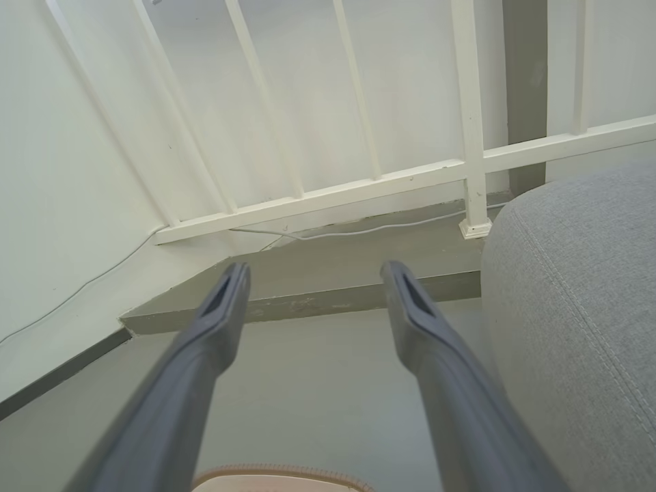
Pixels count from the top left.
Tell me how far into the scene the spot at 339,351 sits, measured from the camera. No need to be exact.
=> Maybe 71 centimetres.
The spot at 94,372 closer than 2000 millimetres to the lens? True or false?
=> True.
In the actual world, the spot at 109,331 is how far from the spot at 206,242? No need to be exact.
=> Around 38 centimetres, point to point.
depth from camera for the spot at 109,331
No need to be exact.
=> Estimated at 92 centimetres.
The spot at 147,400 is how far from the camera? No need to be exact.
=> The depth is 6 centimetres.
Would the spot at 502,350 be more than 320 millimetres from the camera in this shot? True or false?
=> True.
